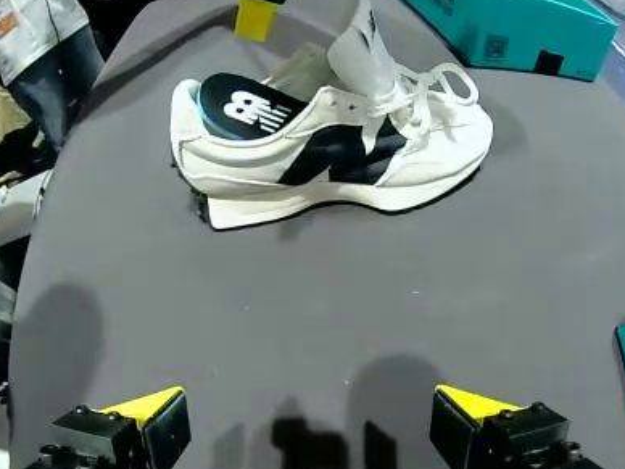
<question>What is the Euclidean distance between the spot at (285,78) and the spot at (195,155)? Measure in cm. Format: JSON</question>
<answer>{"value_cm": 9.9}</answer>
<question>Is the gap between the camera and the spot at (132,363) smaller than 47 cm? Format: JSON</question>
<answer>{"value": true}</answer>
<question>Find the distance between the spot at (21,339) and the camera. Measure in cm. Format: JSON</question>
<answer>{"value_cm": 25.2}</answer>
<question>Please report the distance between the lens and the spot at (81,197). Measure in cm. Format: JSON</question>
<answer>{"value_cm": 34.4}</answer>
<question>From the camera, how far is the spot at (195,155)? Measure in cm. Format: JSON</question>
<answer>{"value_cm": 24.0}</answer>
